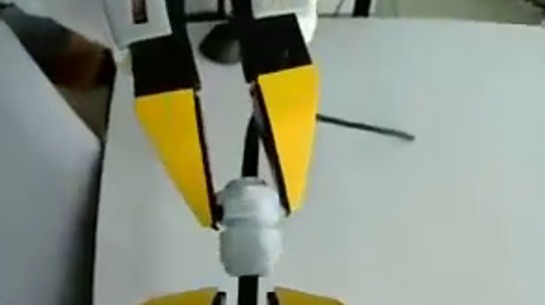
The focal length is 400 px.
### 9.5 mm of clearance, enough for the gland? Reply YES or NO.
NO

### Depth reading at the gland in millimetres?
From the lens, the gland is about 119 mm away.

